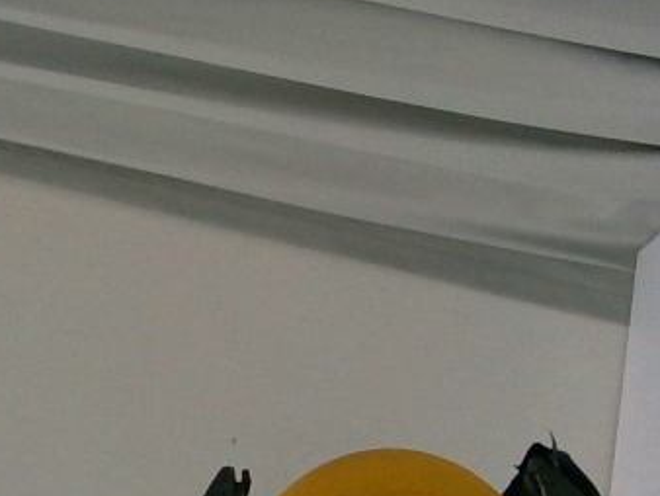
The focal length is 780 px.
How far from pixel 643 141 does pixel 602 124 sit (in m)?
0.051

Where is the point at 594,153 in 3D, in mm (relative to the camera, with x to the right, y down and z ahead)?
(248, -88, 751)

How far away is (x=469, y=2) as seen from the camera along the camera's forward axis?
57.4 centimetres

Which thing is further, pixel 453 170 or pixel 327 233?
pixel 327 233

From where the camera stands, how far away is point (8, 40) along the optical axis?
2.344 feet

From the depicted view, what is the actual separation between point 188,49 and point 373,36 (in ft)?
0.530

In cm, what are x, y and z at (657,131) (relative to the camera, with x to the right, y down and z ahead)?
(28.5, -10.1, 70.2)

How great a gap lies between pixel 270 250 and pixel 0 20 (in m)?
0.406

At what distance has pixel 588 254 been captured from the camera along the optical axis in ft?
3.144

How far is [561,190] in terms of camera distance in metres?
0.826

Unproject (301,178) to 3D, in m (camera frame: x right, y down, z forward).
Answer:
(-0.033, -0.078, 0.893)

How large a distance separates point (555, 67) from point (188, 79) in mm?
322

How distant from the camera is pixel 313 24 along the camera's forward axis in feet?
2.037

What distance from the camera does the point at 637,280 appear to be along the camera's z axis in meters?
0.932

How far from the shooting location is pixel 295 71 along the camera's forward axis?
26.62 inches

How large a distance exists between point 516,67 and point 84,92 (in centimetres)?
41.5

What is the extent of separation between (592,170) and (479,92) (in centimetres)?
18.0

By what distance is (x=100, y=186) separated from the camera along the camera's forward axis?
98.4 centimetres

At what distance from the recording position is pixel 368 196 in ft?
2.955
